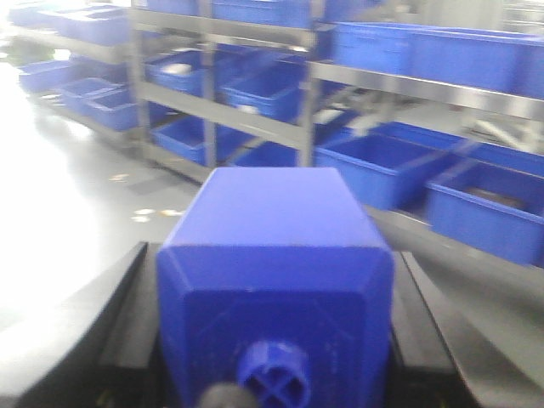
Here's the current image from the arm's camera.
In the comparison between point (145, 98) and the knobbed blue block at (272, 288), the closer to the camera is the knobbed blue block at (272, 288).
The estimated depth of point (352, 39) from the camera is 1.55 m.
Measured in 3D, the distance from the knobbed blue block at (272, 288) to point (352, 39) is 1.61 m.
The range from the camera to point (55, 190) is 2.38 m.
The direct distance between point (55, 190) and point (91, 161) works out to 0.36 m.
Point (433, 214) appears at a camera distance of 1.40 m.
Point (119, 362) appears at a camera distance of 0.08 m.
As for point (91, 161) and point (51, 316), the farther away is point (91, 161).
